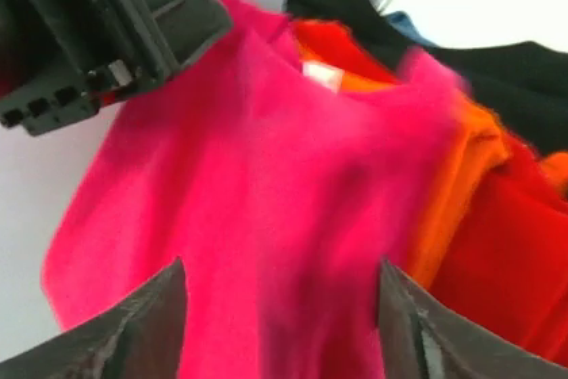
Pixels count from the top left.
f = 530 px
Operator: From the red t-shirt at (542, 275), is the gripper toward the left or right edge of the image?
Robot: Left
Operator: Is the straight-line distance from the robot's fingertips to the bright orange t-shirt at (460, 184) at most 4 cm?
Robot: No
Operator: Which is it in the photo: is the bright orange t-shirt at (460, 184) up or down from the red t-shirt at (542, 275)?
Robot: Up
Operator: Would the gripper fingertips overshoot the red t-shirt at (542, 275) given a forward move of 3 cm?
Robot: Yes
